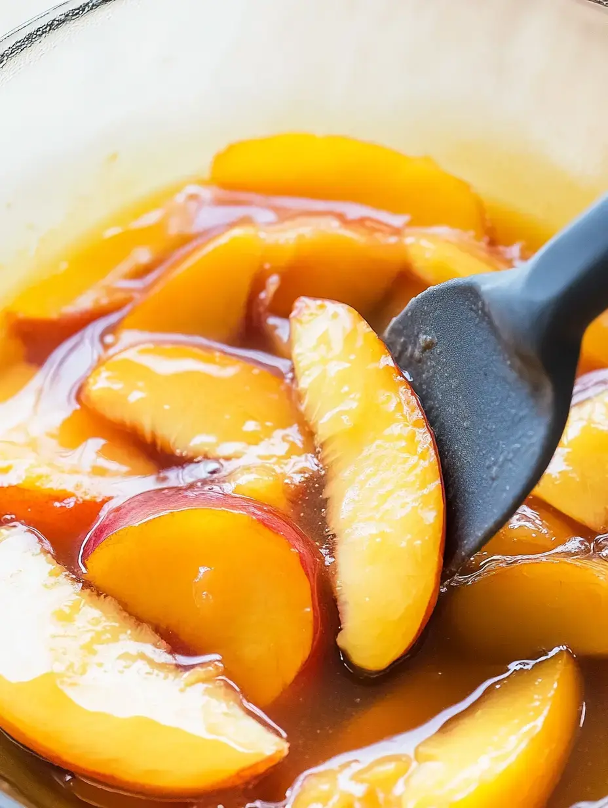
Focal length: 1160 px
Operator: Work out how far the peach wedge with red edge at pixel (371, 481) is from the camera's viewpoint. Report lengths in centimetres.
Robot: Looks like 20.4 cm.
Operator: Work out how far the spot at pixel (78, 504) is from the camera's viewpoint. Report lengths in centimetres.
Robot: Looks like 22.2 cm.
Operator: Work out how far the spot at pixel (395, 540) is from the camera's viewpoint. Report lengths in centimetres.
Robot: Looks like 19.7 cm.
Operator: Work out how far the spot at pixel (23, 345) is from the camera's viewpoint. Report lengths in centimetres.
Robot: Looks like 25.5 cm.
Operator: Work out how far the spot at pixel (40, 656) is from the camera's viewpoint. Report lengths in centimetres.
Robot: Looks like 19.2 cm.
